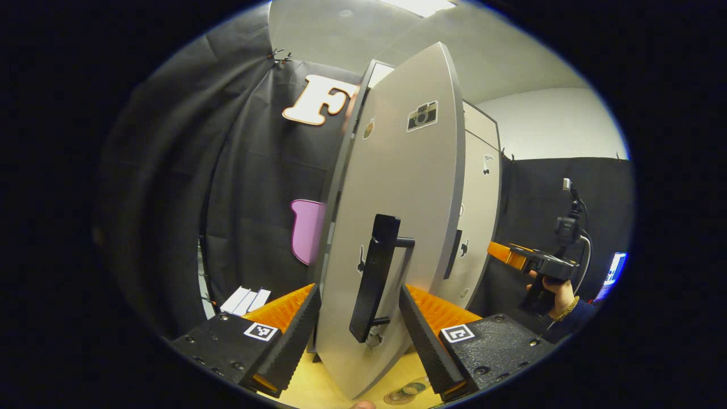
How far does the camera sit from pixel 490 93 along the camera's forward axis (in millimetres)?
1252

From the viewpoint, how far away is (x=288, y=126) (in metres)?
0.570

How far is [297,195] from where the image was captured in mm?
602

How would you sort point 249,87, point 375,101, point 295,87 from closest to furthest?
point 375,101 < point 249,87 < point 295,87

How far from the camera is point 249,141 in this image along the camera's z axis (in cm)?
51.9

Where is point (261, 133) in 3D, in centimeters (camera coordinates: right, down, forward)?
(-36.5, -30.8, 53.9)

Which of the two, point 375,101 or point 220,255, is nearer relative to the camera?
point 375,101

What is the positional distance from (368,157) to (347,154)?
0.085 metres

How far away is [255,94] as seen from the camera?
1.580 ft

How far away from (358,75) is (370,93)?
1.541ft

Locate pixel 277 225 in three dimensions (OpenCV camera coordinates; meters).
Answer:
(-0.296, 0.071, 0.589)

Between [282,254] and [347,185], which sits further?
[282,254]

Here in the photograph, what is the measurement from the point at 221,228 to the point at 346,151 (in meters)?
0.498

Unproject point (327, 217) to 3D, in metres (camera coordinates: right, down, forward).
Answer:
(-0.064, 0.019, 0.333)

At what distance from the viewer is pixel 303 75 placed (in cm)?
55.6

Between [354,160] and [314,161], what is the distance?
340 mm

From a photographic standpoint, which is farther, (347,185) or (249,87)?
(249,87)

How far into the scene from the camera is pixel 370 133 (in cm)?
28.5

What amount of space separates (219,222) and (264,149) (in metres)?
0.328

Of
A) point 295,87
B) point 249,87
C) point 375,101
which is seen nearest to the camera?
point 375,101

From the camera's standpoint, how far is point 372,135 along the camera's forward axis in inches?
10.78

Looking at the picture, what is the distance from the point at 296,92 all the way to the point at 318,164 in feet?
1.239

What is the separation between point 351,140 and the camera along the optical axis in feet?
1.116
